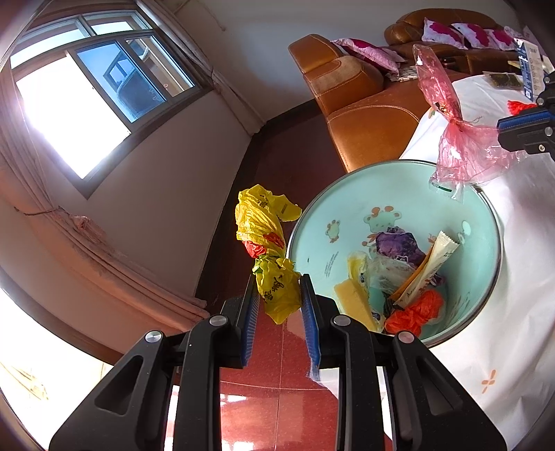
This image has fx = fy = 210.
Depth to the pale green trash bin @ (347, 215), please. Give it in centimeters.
28.5 cm
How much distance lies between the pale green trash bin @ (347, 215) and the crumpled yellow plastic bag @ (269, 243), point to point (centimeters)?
18.4 cm
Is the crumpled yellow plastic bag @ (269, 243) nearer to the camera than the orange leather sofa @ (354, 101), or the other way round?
the crumpled yellow plastic bag
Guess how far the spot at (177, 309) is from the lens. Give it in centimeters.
78.2 cm
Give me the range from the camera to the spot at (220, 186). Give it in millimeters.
1588 mm
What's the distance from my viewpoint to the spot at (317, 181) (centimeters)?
135.6 cm
